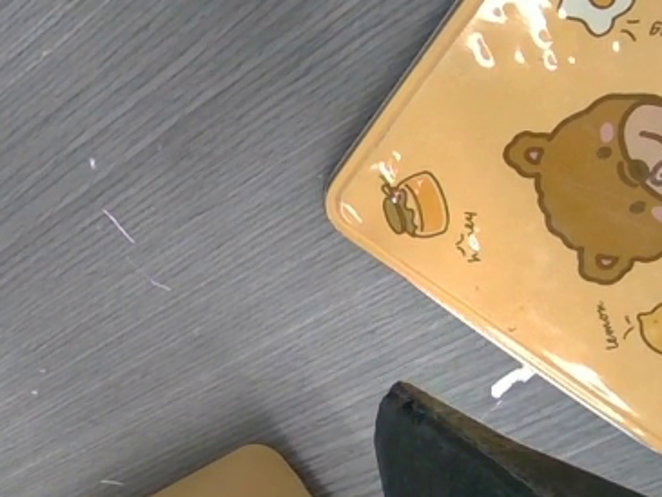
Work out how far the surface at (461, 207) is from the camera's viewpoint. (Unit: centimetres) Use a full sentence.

The range from the camera to the surface at (461, 207) is 25 centimetres.

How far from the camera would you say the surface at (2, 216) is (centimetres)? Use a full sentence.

In camera coordinates, the surface at (2, 216) has a depth of 29 centimetres.

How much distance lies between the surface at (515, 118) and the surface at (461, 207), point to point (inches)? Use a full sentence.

As the crow flies, the surface at (515, 118) to the surface at (461, 207) is 1 inch.

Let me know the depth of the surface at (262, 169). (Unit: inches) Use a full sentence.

The distance from the camera to the surface at (262, 169) is 11 inches.

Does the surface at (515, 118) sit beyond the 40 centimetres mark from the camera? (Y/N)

N.

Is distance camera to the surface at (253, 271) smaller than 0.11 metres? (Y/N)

N.

